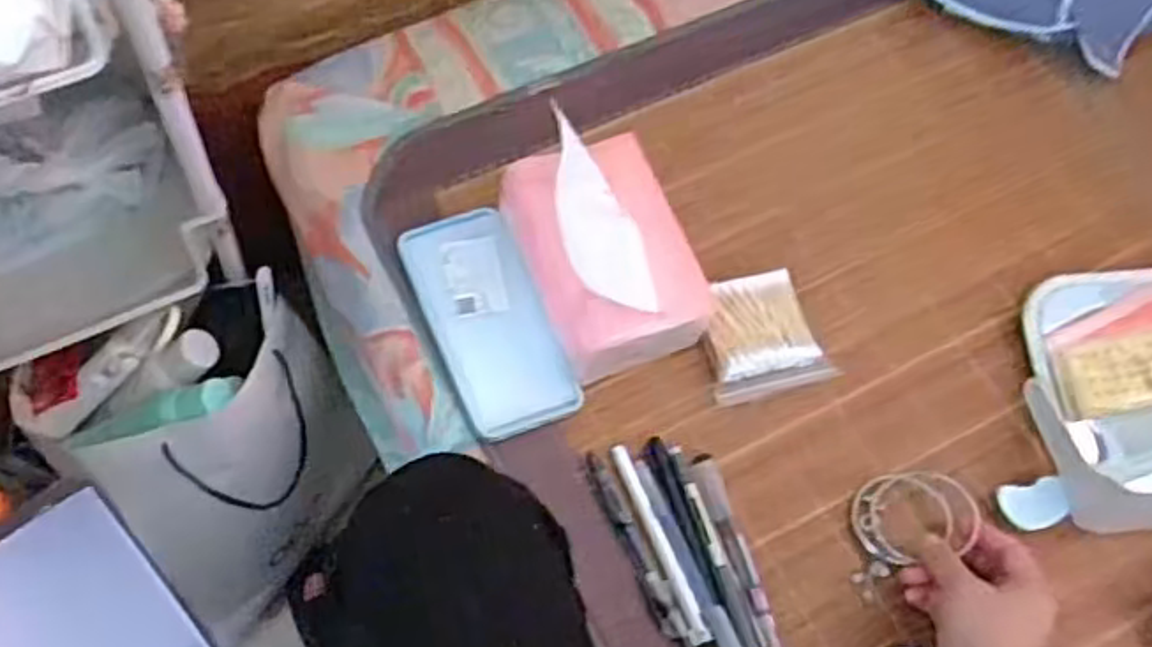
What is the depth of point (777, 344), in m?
0.672
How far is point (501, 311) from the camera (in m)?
0.668
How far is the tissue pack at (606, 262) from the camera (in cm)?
64.8
